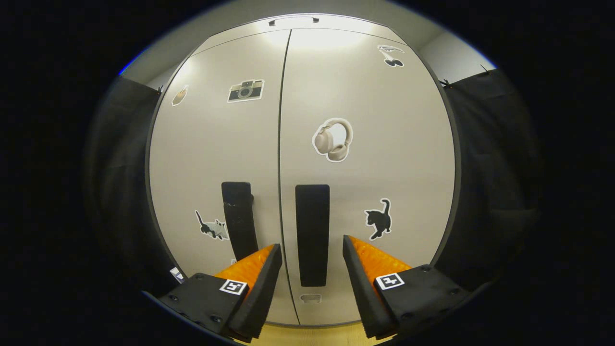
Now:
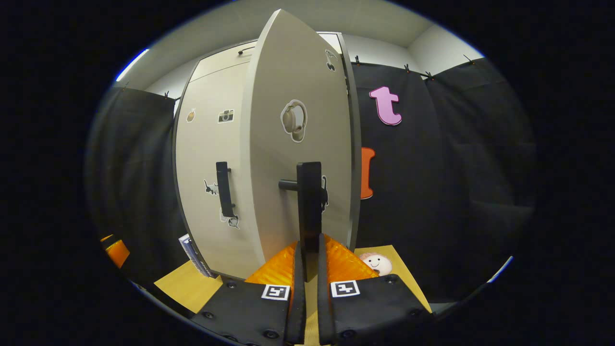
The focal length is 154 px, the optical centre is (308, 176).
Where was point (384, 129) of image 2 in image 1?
hidden
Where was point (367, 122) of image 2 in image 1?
hidden
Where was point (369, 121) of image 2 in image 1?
hidden
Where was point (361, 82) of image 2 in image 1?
hidden
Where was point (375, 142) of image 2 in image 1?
hidden
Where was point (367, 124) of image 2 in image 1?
hidden
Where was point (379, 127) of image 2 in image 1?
hidden
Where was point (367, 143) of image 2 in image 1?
hidden
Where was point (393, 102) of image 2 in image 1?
hidden
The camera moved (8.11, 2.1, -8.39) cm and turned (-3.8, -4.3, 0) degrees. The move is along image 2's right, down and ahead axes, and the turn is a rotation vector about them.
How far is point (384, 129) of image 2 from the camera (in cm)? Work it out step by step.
Match in image 1: hidden, so can't triangulate
Depth: about 76.6 cm
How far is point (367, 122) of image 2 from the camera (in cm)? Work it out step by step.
Match in image 1: hidden, so can't triangulate
Depth: about 77.3 cm
